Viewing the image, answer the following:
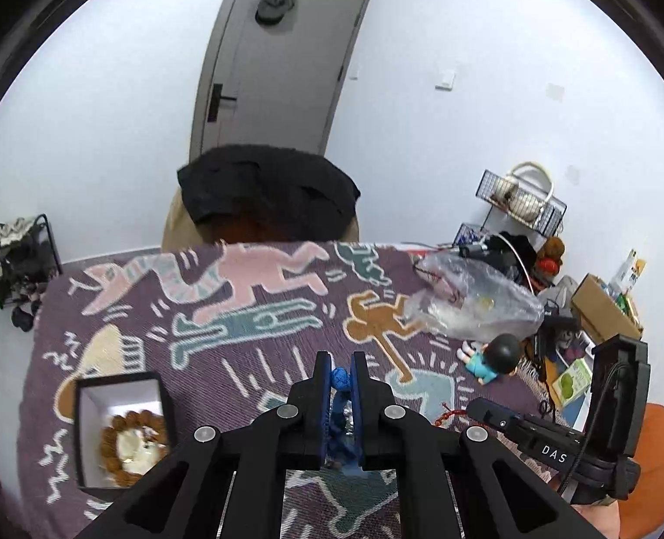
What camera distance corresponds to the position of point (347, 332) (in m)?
0.396

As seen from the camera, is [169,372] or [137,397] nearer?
[137,397]

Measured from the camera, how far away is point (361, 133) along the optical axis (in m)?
1.380

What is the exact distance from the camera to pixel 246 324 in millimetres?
362

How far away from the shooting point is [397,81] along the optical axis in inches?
42.99

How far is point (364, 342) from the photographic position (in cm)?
38.7

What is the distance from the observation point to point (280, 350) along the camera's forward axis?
0.339 metres

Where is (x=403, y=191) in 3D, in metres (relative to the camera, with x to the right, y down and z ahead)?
(0.330, -0.366, 1.185)

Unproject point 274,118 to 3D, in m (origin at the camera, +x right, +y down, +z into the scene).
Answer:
(-0.353, -0.938, 1.436)

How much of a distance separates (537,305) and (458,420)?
26.2cm

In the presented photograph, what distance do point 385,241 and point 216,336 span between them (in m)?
1.108

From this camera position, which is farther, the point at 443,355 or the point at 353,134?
the point at 353,134

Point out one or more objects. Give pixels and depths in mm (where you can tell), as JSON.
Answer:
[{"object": "patterned cloth", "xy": [270, 318], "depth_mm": 383}, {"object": "crumpled clear plastic bag", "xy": [467, 301]}, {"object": "brown bead bracelet", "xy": [131, 447]}, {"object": "open black box", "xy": [118, 423]}, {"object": "black garment", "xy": [266, 197], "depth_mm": 649}, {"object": "blue beaded ornament", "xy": [339, 379], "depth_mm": 105}]

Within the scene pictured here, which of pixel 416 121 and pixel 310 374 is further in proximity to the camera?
pixel 416 121

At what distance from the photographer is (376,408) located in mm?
79

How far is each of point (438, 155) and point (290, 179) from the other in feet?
2.230

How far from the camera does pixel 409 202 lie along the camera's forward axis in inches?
45.59

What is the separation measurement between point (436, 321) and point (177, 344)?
38.5cm
